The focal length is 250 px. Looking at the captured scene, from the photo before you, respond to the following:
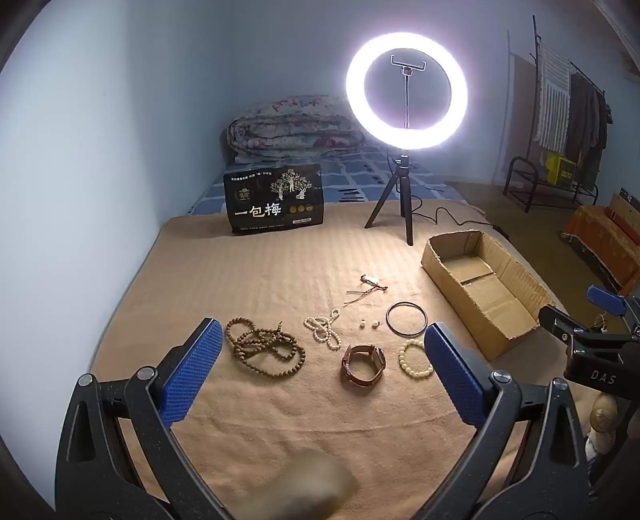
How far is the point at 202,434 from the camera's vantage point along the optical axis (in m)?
0.222

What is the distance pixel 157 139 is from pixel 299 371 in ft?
2.303

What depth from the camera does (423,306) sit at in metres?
0.390

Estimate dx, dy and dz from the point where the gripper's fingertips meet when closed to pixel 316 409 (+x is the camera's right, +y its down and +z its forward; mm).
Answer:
(-5, 161, 133)

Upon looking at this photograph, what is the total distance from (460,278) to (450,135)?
0.304m

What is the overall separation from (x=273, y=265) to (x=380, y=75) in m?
0.450

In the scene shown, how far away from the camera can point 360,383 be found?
0.931ft

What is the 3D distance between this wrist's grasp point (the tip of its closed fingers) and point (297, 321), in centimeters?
26.3

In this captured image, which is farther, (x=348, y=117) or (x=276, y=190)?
(x=348, y=117)

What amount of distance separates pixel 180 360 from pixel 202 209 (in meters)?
0.815

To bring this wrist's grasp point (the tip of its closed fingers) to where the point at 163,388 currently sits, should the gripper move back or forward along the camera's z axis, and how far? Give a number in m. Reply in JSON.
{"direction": "back", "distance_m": 0.071}

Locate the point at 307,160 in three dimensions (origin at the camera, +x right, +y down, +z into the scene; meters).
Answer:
(-0.066, -0.450, 1.151)

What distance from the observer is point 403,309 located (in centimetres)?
38.9

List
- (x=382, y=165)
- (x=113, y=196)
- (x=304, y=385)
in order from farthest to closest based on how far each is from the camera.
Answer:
(x=382, y=165) → (x=113, y=196) → (x=304, y=385)

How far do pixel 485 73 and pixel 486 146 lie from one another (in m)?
0.664

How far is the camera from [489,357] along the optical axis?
0.284 metres

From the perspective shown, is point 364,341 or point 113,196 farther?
point 113,196

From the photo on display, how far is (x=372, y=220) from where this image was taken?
0.605 metres

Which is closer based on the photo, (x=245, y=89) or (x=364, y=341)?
(x=364, y=341)

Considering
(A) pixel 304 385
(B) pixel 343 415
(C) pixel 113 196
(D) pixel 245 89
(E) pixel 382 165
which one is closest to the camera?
(B) pixel 343 415

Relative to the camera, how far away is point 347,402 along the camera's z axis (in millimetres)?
269

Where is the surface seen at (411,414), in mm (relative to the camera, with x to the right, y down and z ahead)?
(114, 204, 246)

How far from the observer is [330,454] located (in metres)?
0.214

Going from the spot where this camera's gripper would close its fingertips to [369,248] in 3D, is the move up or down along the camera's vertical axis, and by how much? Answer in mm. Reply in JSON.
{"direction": "up", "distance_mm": 43}

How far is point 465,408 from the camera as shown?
0.063 metres

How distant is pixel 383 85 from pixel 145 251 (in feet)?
2.231

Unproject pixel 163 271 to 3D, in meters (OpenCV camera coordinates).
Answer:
(-0.353, 0.043, 0.473)
